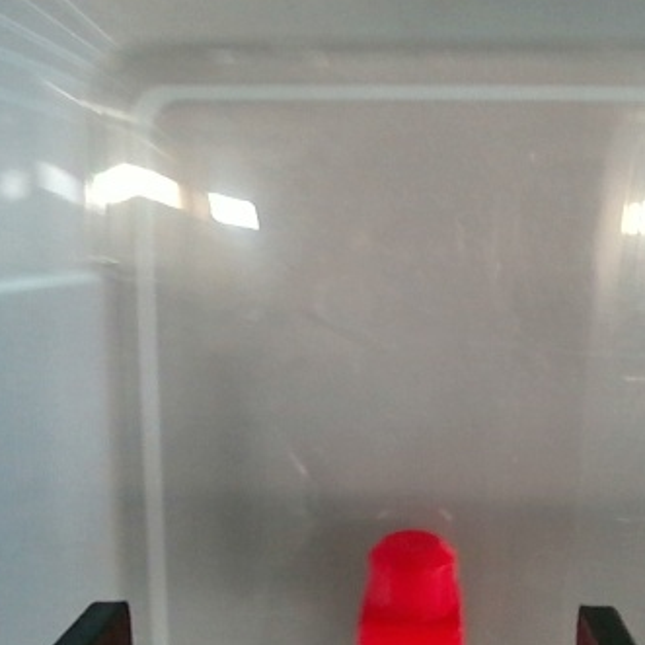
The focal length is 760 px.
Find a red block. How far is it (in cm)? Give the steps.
Position in the image: (410, 638)
Edge pixels: (357, 634), (462, 634)
Size in pixels = 462 - 357 = 105 px
True size: about 3.1 cm
Distance from the camera = focal length * true size / size in pixels = 760 * 3.1 / 105 = 22.4 cm
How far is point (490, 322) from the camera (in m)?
0.243
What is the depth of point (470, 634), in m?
0.259
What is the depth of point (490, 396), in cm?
24.6
